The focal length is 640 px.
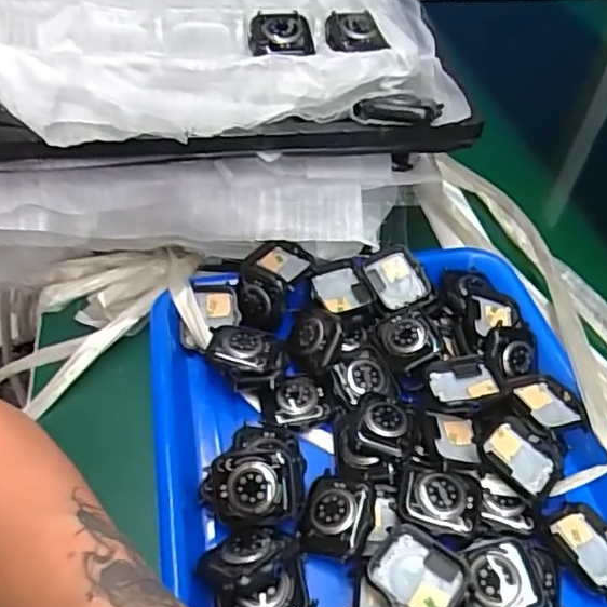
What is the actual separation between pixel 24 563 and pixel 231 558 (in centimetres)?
9.3

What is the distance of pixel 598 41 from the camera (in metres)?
0.894

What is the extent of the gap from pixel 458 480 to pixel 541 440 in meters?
0.056

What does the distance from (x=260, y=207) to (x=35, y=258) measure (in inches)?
6.45

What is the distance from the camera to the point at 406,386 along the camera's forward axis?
0.391m

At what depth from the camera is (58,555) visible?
23.7 cm

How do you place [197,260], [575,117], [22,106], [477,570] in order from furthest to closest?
1. [575,117]
2. [197,260]
3. [22,106]
4. [477,570]

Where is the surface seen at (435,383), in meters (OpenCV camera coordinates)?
(0.078, 0.047, 0.377)

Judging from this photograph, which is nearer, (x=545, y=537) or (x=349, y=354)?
(x=545, y=537)

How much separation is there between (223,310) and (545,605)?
9.87 inches

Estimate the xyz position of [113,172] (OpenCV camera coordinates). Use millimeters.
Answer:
(-116, -81, 394)

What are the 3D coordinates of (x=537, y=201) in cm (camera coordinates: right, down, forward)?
(39.8, -17.4, 108.8)

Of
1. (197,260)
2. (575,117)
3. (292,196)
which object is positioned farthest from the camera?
(575,117)

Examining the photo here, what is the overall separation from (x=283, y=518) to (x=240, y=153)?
21.2 cm

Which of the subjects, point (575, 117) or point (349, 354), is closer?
point (349, 354)

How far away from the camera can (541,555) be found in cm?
31.8

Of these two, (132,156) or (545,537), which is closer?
(545,537)

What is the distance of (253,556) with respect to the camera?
11.80 inches

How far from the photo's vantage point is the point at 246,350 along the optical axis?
389mm

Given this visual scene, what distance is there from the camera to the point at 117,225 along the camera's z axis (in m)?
0.407

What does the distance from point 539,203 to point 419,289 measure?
0.745 meters

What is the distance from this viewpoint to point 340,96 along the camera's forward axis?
0.383 m

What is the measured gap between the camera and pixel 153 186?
1.309 feet
